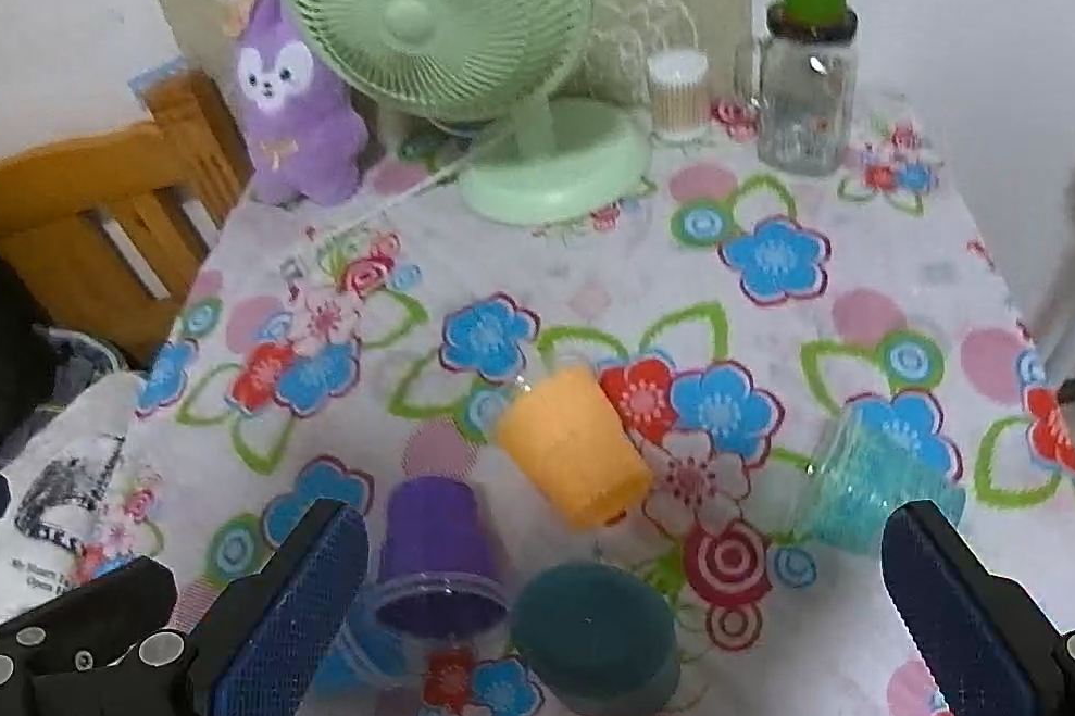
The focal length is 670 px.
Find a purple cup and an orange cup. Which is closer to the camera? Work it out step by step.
Purple cup: pixel (438, 586), depth ≈ 28.7 cm
Orange cup: pixel (564, 434), depth ≈ 34.8 cm
Compare the depths: 28.7 < 34.8
Closer to the camera: purple cup
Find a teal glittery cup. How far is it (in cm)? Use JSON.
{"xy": [860, 473], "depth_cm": 30.6}
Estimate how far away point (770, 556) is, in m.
0.348
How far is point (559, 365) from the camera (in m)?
0.452
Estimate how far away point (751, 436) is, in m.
0.401
